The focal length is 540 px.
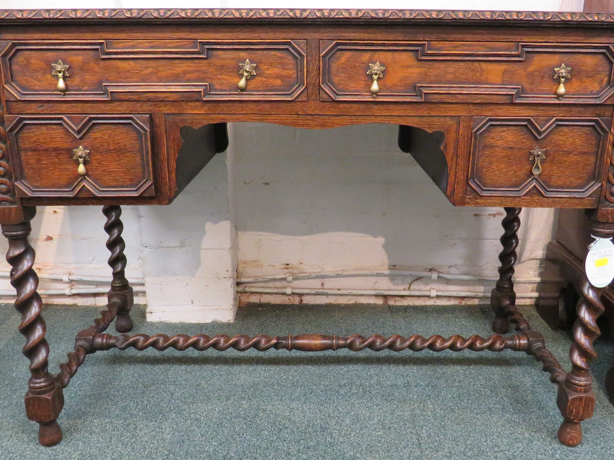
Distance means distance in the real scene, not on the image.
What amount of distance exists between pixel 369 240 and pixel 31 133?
1.42 m

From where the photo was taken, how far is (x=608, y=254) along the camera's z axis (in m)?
1.44

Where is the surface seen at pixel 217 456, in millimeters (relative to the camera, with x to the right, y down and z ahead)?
(-247, 631, 1497)

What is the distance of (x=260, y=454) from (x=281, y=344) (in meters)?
0.40

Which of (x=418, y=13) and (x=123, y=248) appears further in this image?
(x=123, y=248)

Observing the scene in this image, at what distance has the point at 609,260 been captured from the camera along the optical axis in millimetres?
1442

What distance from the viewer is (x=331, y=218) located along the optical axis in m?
2.33

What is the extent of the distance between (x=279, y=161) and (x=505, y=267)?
1.02 meters

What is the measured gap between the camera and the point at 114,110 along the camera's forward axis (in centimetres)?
135

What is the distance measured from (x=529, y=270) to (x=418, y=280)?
19.6 inches

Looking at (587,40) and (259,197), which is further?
(259,197)

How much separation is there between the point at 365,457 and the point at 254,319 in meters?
0.93

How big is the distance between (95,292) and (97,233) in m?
0.27

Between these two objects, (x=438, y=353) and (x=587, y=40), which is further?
(x=438, y=353)

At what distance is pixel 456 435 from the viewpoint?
5.19 ft

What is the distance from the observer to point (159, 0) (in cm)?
193

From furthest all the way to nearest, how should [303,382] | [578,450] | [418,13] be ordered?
[303,382] > [578,450] > [418,13]

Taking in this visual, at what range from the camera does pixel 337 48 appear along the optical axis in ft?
4.25

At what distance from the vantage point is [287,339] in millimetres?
1824

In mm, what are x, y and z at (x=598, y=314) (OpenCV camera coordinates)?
(810, 234, 1483)

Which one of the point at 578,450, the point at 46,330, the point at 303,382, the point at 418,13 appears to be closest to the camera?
the point at 418,13

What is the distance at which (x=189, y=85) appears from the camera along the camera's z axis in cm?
132

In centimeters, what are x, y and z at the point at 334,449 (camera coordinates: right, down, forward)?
(8, 62, 152)
